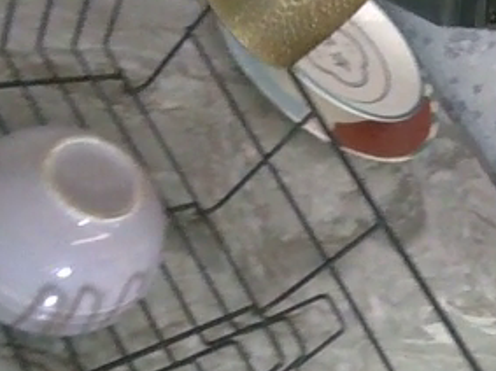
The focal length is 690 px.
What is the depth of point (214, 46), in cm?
59.7
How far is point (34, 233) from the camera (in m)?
0.317
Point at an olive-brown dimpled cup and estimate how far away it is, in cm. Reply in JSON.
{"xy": [281, 2], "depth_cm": 29.6}
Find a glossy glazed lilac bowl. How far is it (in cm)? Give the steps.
Position in the image: (55, 217)
Opposite edges: (43, 333), (62, 129)
Size in the image = √((62 − 43)² + (333 − 129)²) = 205 px
True size ≈ 10.2 cm
Depth = focal length × true size / size in the image = 690 × 10.2 / 205 = 34.3 cm
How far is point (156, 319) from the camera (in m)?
0.427
